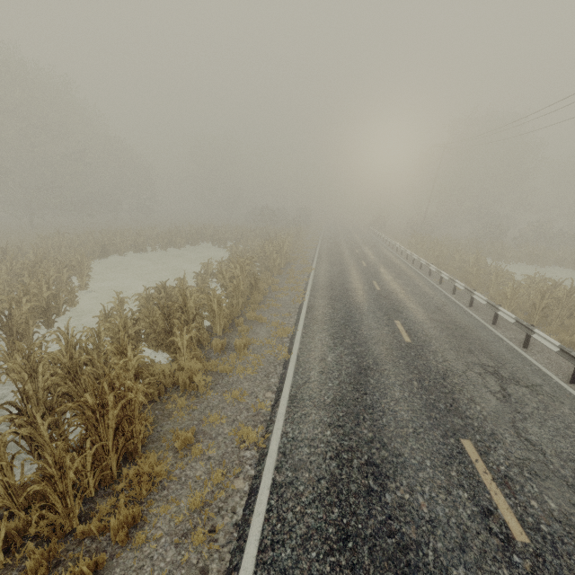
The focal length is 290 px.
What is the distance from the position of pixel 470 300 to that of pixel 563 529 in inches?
435

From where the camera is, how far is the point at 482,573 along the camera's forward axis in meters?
3.55

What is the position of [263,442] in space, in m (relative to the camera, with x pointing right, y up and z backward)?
(-0.47, -3.03, -5.62)

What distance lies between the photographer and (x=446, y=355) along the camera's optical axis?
8.70 metres

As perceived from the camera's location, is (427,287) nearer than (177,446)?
No

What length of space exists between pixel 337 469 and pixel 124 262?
23.6 m

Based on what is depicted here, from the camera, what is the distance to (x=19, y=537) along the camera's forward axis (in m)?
3.92

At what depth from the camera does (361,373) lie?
7.66 meters

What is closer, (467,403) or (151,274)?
(467,403)

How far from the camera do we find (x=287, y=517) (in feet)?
13.7

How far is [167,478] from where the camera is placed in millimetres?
4859

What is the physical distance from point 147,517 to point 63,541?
3.48 feet

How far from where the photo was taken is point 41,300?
1101 centimetres

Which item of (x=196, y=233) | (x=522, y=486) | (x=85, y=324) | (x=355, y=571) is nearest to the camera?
(x=355, y=571)

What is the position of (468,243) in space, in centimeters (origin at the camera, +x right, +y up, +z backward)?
(1760, 424, -2795)

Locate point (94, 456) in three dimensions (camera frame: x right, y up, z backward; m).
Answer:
(-3.07, -2.69, -4.57)

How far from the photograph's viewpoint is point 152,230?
95.6 ft

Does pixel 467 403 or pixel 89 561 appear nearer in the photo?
pixel 89 561

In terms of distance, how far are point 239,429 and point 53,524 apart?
3.04 metres

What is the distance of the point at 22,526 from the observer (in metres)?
4.00

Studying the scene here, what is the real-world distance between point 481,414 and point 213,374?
644 centimetres

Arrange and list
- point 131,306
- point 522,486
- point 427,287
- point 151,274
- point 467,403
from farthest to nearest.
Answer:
point 151,274
point 427,287
point 131,306
point 467,403
point 522,486
